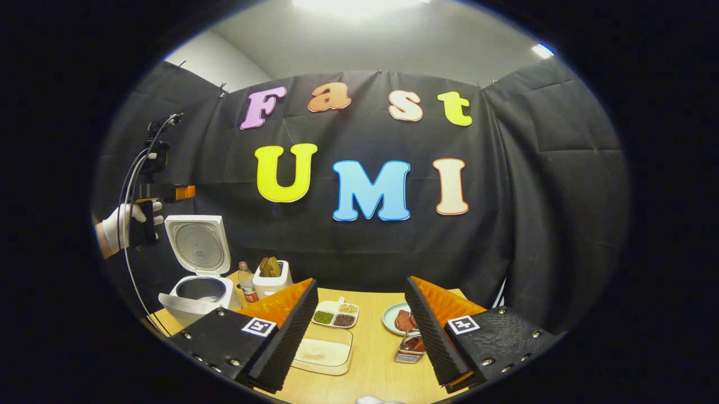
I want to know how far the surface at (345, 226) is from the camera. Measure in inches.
31.3 in

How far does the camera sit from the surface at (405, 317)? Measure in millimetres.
481 mm

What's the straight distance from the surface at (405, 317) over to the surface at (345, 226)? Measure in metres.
0.498 m

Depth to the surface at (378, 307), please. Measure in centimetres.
58.0 cm

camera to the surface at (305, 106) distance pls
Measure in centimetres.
80.1 cm

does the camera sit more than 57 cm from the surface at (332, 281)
yep

